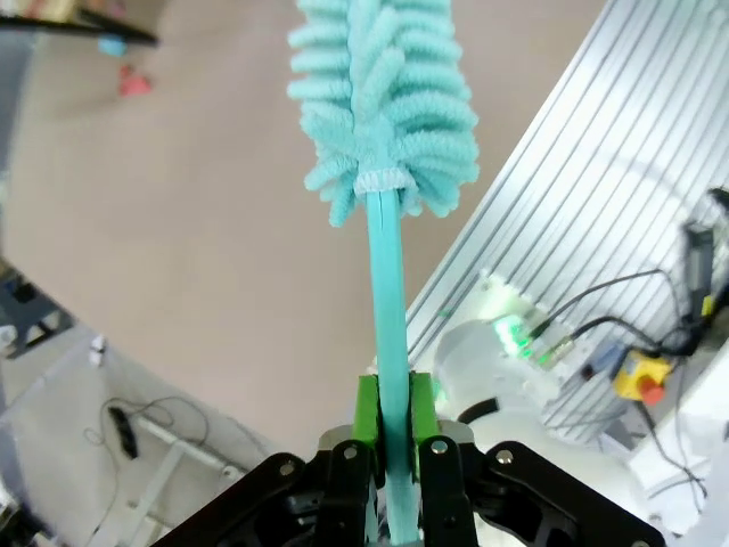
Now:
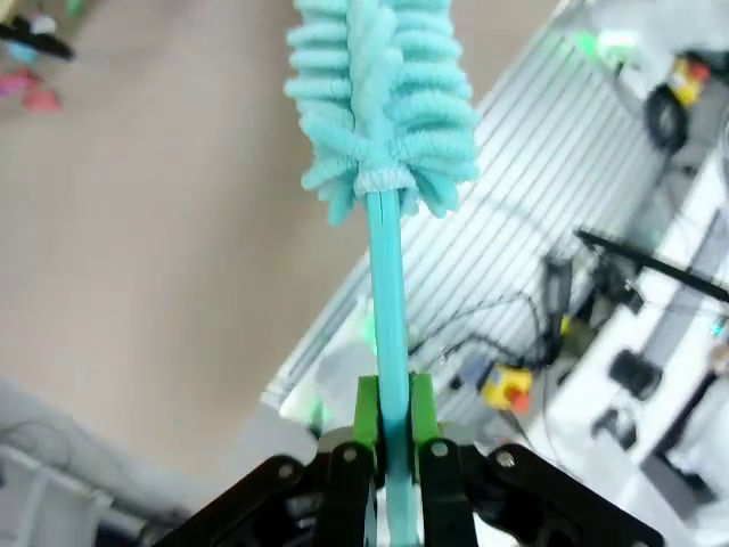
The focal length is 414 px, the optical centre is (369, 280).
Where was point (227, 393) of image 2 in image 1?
[329, 362]
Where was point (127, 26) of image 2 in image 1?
[203, 9]
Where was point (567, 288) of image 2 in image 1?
[709, 263]
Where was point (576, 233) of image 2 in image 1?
[717, 195]
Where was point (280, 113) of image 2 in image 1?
hidden
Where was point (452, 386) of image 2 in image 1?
[584, 374]
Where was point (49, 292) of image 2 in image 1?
[154, 260]
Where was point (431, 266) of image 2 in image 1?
[558, 234]
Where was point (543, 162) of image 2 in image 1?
[673, 116]
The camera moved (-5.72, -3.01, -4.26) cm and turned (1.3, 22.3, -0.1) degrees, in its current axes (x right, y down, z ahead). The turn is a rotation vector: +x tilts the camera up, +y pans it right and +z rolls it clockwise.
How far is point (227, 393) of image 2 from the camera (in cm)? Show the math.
Same point in image 1: (329, 362)
Lens distortion: too large to triangulate
Depth ~ 47.9 cm
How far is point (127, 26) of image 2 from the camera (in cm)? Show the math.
Same point in image 1: (203, 9)
Lens distortion: too large to triangulate
Depth ~ 30.6 cm
